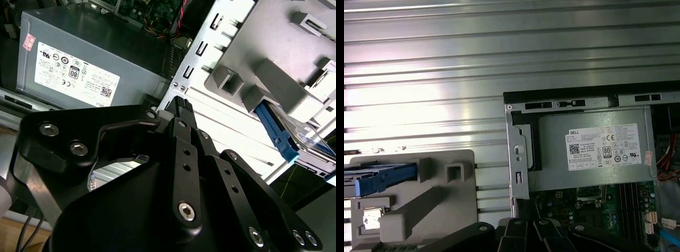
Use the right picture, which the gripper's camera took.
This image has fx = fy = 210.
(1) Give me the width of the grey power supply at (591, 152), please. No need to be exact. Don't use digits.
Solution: nine centimetres
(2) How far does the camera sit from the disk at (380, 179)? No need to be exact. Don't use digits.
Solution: twenty-four centimetres
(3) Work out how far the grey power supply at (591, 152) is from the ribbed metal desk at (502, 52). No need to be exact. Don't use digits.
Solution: twenty-five centimetres
